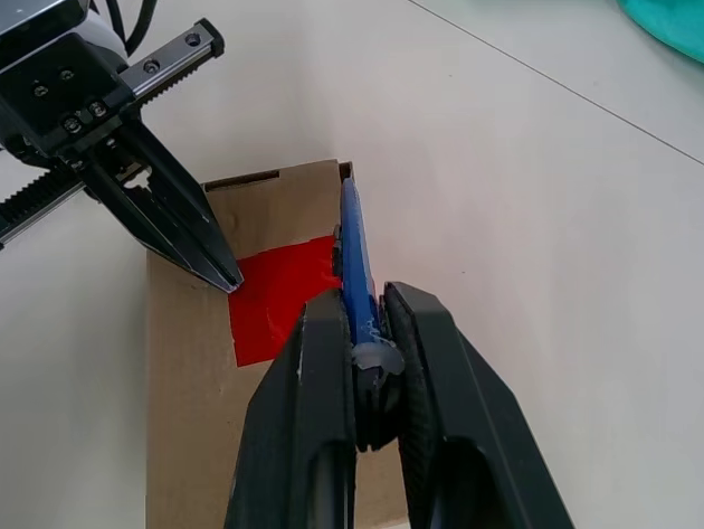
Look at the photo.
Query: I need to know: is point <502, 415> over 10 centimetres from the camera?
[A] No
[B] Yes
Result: A
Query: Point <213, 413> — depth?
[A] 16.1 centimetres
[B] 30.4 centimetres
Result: A
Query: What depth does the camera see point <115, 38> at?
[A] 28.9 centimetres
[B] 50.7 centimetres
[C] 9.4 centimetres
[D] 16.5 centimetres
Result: D
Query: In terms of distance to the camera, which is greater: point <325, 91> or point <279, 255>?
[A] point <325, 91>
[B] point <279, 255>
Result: A
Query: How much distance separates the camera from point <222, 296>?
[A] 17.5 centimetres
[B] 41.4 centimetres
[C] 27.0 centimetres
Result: A
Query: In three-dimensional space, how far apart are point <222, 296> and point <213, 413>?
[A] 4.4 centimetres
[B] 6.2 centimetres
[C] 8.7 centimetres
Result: A
